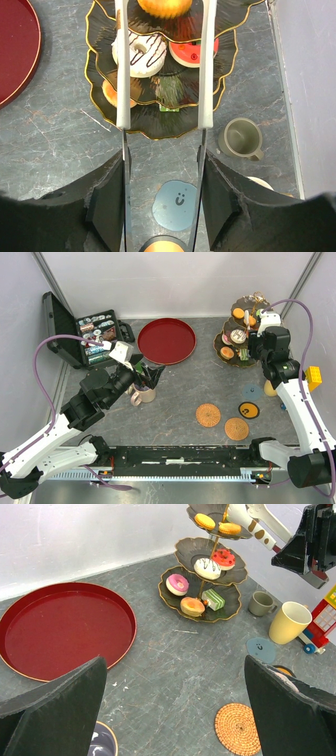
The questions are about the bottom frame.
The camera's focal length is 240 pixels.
The longest measurement of the yellow mug located at (290, 621) is around 4.8 in.
The yellow mug located at (290, 621) is roughly 3.0 in across.
From where the picture was taken, the yellow mug located at (290, 621) is about 23.4 in away.
